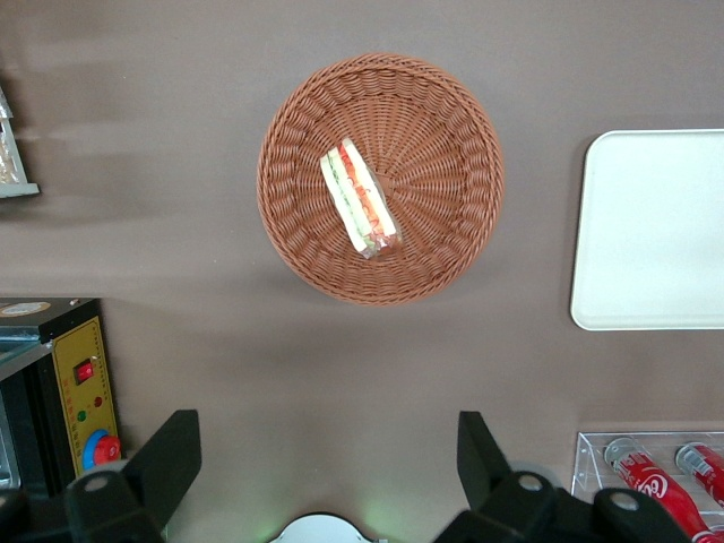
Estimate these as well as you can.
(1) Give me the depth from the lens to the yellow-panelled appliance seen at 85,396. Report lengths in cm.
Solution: Maybe 58.1 cm.
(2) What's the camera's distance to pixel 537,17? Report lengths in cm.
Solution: Its depth is about 52.6 cm.
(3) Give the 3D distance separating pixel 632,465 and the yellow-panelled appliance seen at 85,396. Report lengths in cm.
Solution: Roughly 76.2 cm.
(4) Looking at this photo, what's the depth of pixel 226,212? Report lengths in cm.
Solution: Close to 58.9 cm.
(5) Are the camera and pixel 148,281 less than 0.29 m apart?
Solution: No.
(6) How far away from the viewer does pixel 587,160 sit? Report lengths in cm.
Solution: 55.6 cm or so.
